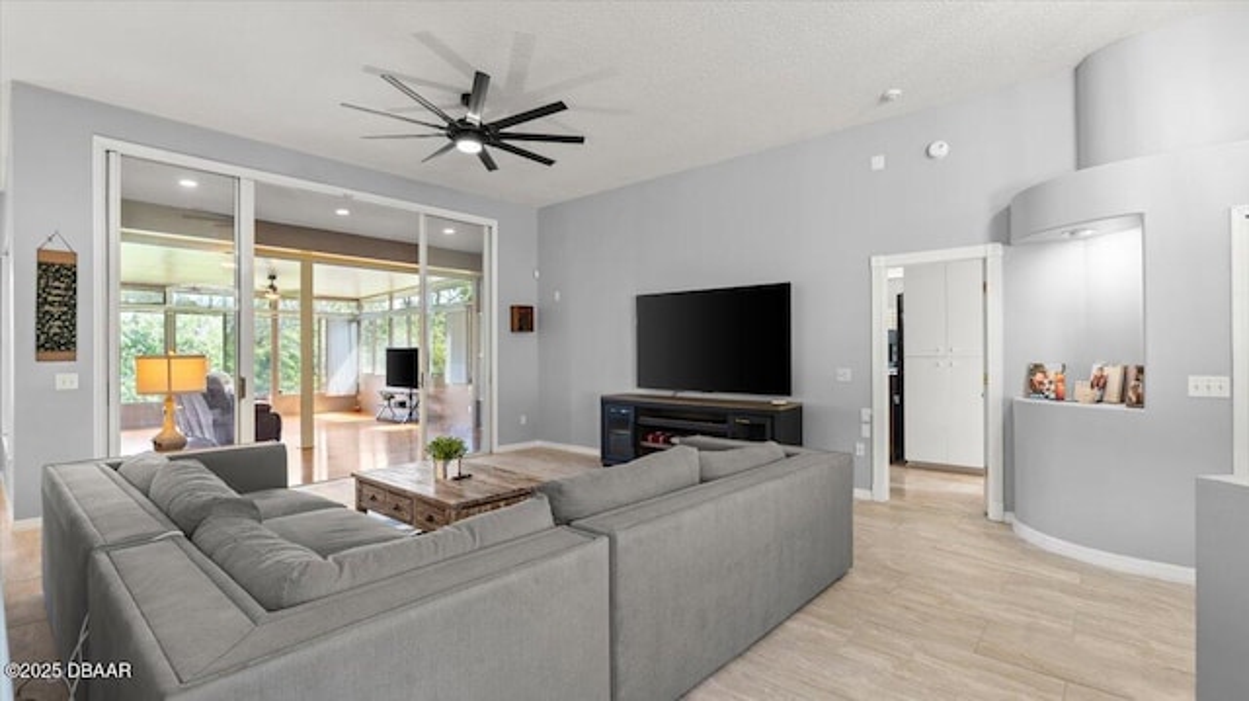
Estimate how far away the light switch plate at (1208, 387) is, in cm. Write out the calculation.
Opposite edges: (1187, 386), (1230, 387)
Real span ≈ 23.1 cm
Span in the image = √((1230 − 1187)² + (387 − 386)²) = 43 px
Focal length ≈ 590 px
Distance = focal length × real span / span in the image = 590 × 23.1 / 43 = 317.0 cm
